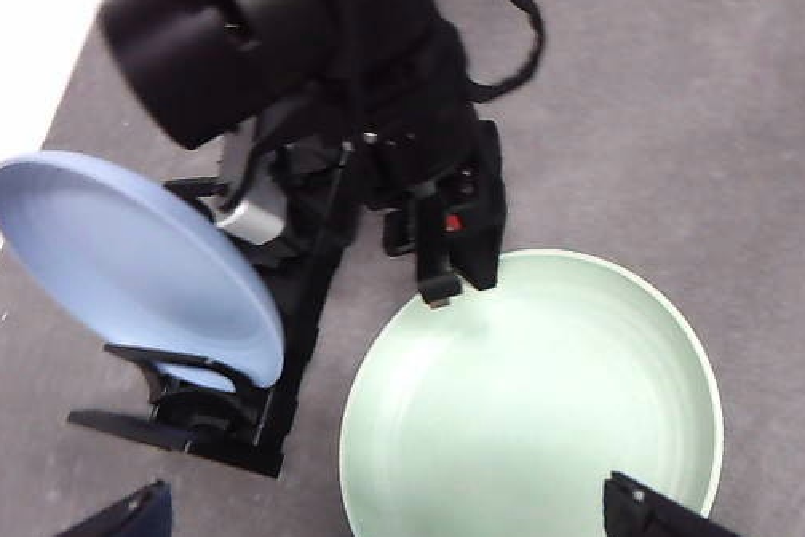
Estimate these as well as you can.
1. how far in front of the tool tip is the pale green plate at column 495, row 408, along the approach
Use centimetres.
24.3 cm
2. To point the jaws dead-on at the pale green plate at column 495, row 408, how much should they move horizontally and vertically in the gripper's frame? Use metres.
0.058 m to the right, 0.093 m down
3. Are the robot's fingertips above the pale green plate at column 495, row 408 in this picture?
no
